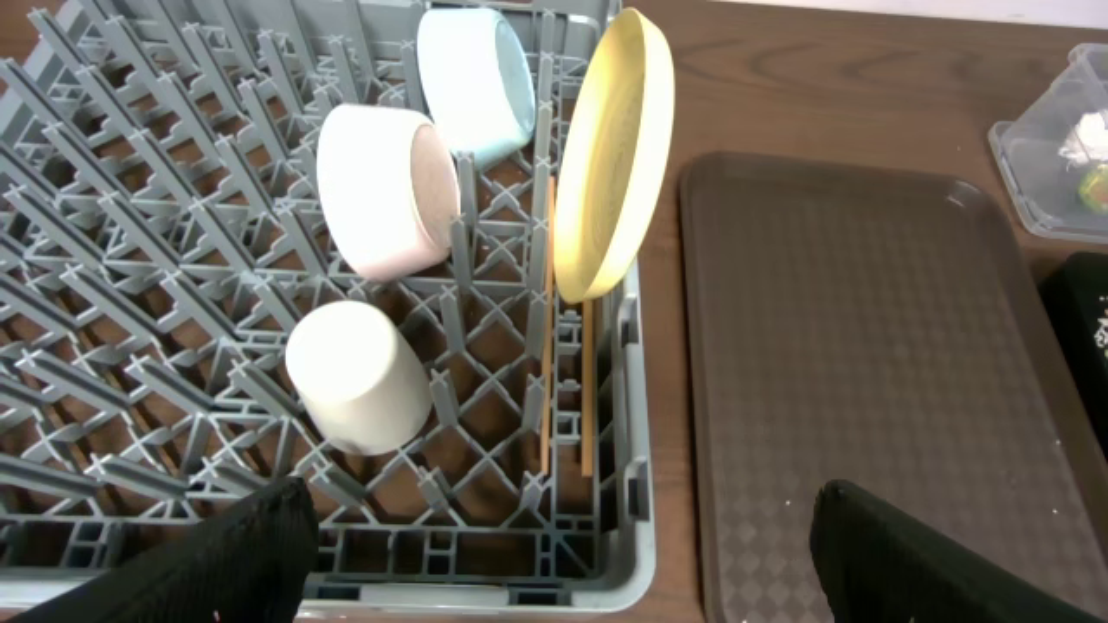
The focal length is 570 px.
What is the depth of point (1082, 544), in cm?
38.5
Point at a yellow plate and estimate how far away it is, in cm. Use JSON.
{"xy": [620, 128], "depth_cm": 38.9}
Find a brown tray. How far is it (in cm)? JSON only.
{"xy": [883, 381], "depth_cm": 43.1}
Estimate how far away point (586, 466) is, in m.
0.367
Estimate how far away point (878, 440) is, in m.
0.409
